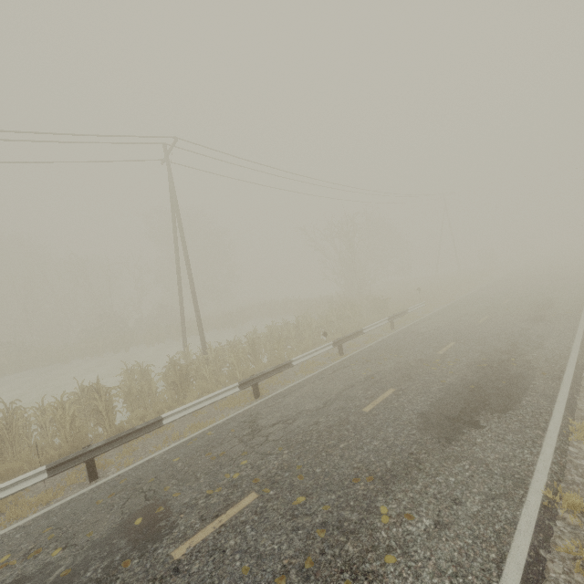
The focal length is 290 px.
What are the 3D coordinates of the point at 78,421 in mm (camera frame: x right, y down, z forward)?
(-6584, 3990, 9023)

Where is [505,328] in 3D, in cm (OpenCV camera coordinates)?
(939, 163, 1288)

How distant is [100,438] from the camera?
31.3ft

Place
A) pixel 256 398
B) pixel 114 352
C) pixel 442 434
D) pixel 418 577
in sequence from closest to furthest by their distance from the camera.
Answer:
pixel 418 577 → pixel 442 434 → pixel 256 398 → pixel 114 352

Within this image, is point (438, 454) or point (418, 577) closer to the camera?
point (418, 577)

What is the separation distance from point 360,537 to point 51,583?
15.2ft

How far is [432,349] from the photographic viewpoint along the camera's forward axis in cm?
1180

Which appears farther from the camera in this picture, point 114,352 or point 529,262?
point 529,262

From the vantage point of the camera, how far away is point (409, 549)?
3975mm

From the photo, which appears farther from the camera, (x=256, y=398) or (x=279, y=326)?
(x=279, y=326)

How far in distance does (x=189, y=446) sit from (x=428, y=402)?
638 cm

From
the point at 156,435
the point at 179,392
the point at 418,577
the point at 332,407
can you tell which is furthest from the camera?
the point at 179,392

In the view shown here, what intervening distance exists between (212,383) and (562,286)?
24.3 metres

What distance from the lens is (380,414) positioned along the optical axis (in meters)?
7.46

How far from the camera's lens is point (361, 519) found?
4.53 meters

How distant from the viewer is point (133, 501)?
230 inches

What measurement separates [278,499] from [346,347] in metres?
10.6

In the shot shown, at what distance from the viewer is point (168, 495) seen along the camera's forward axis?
5828 mm

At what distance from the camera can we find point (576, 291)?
18.3 meters

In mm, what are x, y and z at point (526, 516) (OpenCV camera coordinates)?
(3407, 3249, 4234)

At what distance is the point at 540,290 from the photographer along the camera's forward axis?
792 inches
